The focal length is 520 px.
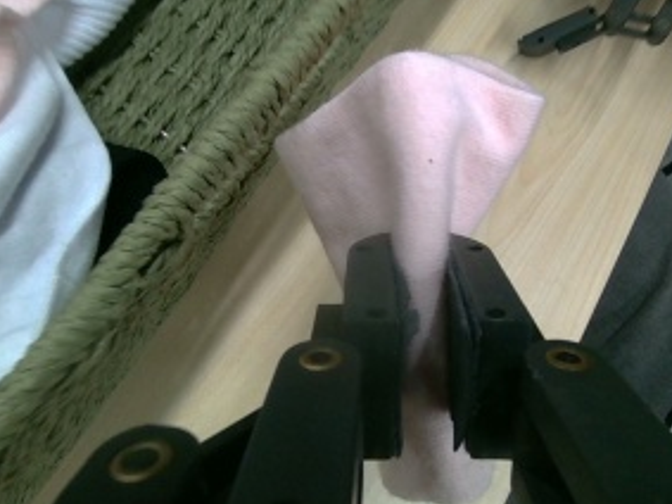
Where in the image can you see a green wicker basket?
(222, 103)

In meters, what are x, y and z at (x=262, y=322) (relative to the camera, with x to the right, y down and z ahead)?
(-0.030, 0.029, 0.213)

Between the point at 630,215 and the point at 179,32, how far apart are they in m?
0.253

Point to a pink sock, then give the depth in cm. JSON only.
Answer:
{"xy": [421, 186], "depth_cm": 9.4}

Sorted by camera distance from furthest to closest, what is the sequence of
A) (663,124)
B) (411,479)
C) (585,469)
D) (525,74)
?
1. (663,124)
2. (525,74)
3. (411,479)
4. (585,469)

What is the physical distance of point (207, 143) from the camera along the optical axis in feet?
0.329

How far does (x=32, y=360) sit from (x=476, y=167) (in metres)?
0.092

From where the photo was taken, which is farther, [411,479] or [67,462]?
[67,462]

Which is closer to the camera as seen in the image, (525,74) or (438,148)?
(438,148)

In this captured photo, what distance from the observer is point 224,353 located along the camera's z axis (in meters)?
0.207

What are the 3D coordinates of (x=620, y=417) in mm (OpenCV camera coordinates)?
(32, 19, 57)

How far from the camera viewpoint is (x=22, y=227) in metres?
0.168

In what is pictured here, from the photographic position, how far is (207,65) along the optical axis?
0.219 m

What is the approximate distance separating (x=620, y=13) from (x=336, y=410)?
268mm

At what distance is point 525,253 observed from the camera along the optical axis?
25.7cm

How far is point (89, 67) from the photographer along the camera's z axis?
0.204m

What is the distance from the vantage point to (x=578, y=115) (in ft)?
0.928

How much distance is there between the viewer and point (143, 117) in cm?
20.8

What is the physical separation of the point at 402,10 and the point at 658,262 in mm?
278
